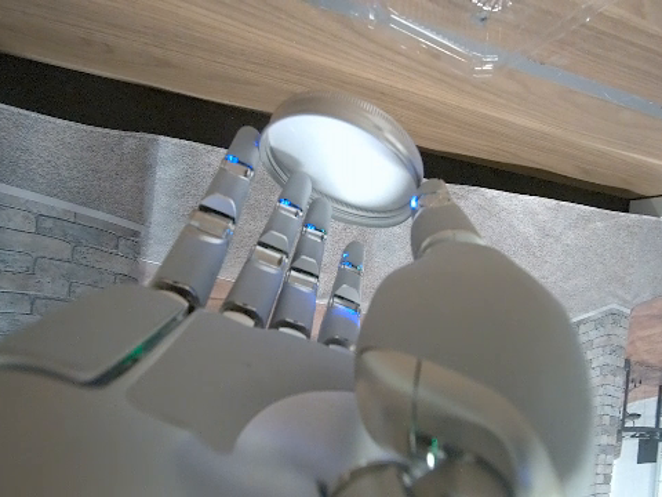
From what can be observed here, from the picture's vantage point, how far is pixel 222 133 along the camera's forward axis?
0.477 metres

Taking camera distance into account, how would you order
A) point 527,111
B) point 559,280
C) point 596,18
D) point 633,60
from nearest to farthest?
1. point 596,18
2. point 633,60
3. point 527,111
4. point 559,280

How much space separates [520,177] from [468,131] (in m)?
0.210

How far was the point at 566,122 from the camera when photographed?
15.76 inches

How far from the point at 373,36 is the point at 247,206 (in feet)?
0.854

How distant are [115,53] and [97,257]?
9.29 inches

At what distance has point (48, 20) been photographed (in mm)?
349

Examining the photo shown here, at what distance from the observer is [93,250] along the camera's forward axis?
417 millimetres

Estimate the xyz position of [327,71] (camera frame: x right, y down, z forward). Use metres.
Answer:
(-0.003, -0.192, 0.365)

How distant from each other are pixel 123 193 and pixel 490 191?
57.1 cm

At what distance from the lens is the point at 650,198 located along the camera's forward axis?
65.4 cm

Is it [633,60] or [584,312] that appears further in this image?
[584,312]

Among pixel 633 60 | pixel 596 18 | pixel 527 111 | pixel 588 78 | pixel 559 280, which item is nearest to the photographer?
pixel 596 18

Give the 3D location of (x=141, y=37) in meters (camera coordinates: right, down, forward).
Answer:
(-0.208, -0.214, 0.353)

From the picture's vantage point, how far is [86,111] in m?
0.446

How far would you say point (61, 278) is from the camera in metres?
0.408

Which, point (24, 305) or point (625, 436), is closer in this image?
point (24, 305)

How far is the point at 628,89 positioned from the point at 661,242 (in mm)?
561

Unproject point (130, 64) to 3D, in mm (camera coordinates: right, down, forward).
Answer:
(-256, -218, 412)

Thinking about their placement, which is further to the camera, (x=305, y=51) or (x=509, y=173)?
(x=509, y=173)

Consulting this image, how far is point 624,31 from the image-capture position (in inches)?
9.78

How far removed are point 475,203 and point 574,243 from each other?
0.819 feet

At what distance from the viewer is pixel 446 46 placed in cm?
29.6
